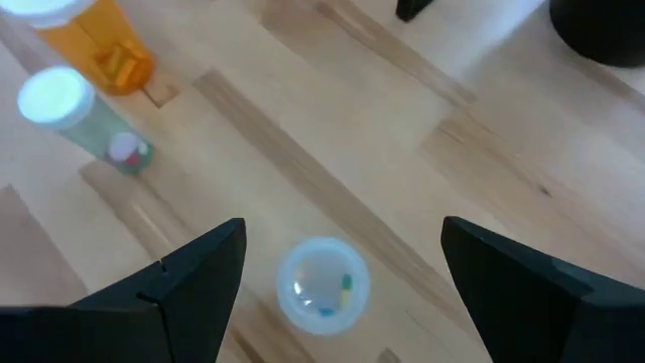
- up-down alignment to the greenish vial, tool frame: up by 1in
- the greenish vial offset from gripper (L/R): left by 4in
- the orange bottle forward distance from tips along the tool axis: 3in
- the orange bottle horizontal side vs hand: left
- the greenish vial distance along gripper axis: 2in
